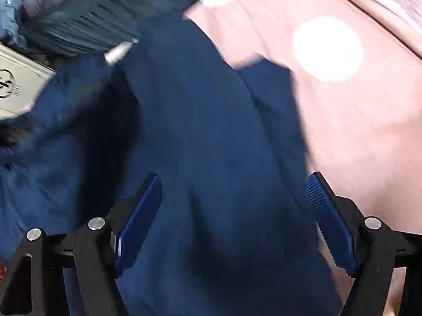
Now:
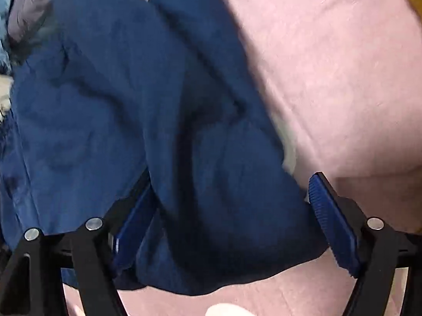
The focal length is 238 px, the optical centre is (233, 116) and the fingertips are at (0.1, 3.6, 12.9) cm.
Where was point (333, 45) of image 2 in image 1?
[372, 163]
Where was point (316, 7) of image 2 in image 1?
[368, 126]
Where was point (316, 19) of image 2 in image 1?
[365, 137]
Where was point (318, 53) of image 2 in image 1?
[359, 167]
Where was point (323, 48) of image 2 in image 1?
[364, 165]
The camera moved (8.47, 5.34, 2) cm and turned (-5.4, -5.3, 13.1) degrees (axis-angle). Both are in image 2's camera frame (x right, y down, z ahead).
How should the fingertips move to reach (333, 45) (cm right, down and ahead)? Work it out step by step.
In image 1: (372, 163)
Lens distortion: too large to triangulate
Estimated depth ~ 17.7 cm
Right of the camera ~ 8.2 cm
Down from the camera ~ -5.9 cm
From the fingertips = (right, down, depth) - fingertips = (8.2, -5.9, 17.7) - (0.1, 3.6, 12.9) = (8.1, -9.5, 4.8) cm
Would closing now pinch that exact spot? no
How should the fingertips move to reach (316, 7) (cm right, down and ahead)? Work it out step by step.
In image 1: (368, 126)
Lens distortion: too large to triangulate
Estimated depth ~ 18.4 cm
Right of the camera ~ 7.3 cm
Down from the camera ~ -9.5 cm
From the fingertips = (right, down, depth) - fingertips = (7.3, -9.5, 18.4) - (0.1, 3.6, 12.9) = (7.2, -13.1, 5.5) cm
Would closing now pinch that exact spot? no
